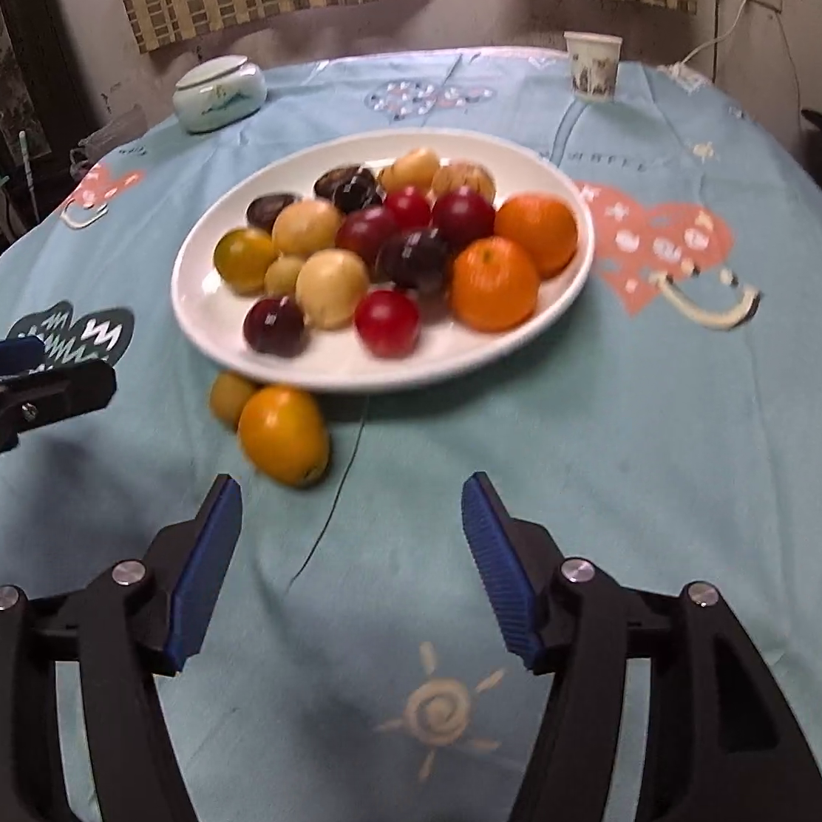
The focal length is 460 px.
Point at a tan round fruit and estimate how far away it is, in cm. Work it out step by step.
Pixel: (333, 279)
Opposite edges: (310, 323), (350, 252)
Size in the image = √((350 − 310)² + (323 − 252)²) = 81 px
Real size ≈ 4.2 cm
Depth = focal length × real size ÷ size in the image = 460 × 4.2 ÷ 81 = 23.9 cm
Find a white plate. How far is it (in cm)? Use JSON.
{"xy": [514, 169], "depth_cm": 28.3}
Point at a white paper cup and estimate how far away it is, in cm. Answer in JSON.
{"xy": [591, 52], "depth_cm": 37.1}
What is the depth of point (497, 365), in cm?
21.3
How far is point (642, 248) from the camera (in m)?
0.245
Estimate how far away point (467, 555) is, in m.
0.160
